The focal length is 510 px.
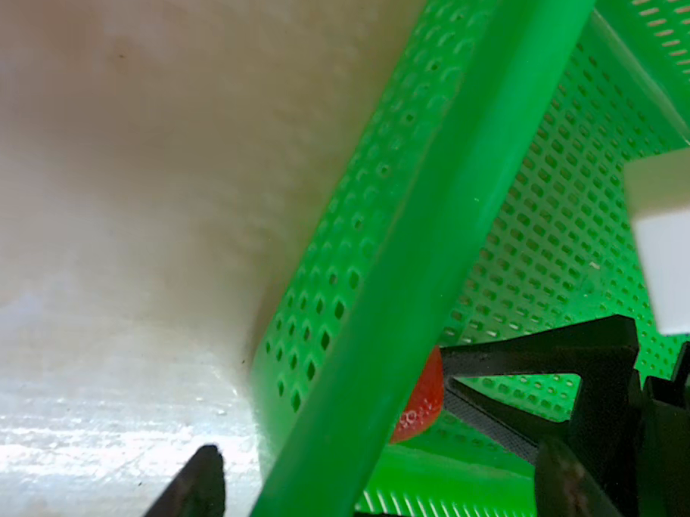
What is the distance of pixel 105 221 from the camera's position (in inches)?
5.74

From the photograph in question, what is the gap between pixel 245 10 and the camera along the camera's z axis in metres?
0.143

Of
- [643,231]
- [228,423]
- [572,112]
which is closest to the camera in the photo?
[643,231]

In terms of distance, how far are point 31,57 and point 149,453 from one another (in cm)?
11.6

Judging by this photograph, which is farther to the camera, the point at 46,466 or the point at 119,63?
the point at 46,466

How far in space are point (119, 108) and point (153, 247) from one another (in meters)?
0.039

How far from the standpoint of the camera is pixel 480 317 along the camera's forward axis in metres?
0.216

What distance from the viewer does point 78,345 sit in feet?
0.505

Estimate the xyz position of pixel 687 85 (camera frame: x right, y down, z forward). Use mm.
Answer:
(158, -75, 217)

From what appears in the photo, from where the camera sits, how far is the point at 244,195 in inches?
6.34

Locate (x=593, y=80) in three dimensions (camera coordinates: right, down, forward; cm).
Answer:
(11.0, -7.4, 20.9)

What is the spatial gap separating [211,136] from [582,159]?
16.3 cm

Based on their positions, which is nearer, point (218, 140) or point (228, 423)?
point (218, 140)

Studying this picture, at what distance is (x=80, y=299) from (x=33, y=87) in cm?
5.5

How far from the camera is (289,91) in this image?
0.156 metres

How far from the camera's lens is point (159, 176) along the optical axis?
0.148 m

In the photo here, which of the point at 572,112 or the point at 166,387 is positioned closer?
the point at 166,387

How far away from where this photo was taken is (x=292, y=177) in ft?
0.545

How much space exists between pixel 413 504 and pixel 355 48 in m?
0.155

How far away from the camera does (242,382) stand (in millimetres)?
182

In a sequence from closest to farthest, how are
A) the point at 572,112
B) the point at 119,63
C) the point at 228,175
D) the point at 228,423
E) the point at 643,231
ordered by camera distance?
the point at 643,231, the point at 119,63, the point at 228,175, the point at 228,423, the point at 572,112

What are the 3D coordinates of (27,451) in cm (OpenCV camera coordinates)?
(-8.8, 4.9, 15.7)
